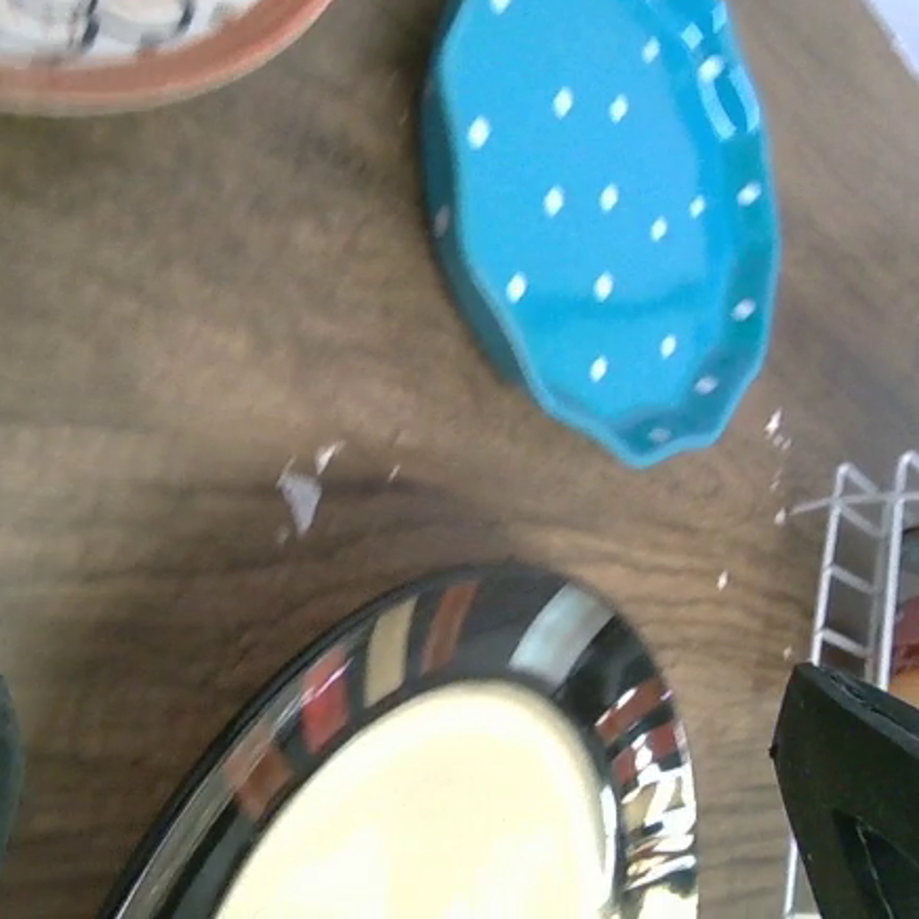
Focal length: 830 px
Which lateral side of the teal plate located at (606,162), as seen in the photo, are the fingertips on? left
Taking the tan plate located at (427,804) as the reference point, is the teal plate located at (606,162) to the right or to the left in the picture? right
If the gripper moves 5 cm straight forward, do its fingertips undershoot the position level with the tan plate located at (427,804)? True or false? true
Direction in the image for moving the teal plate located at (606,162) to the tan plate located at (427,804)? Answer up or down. down
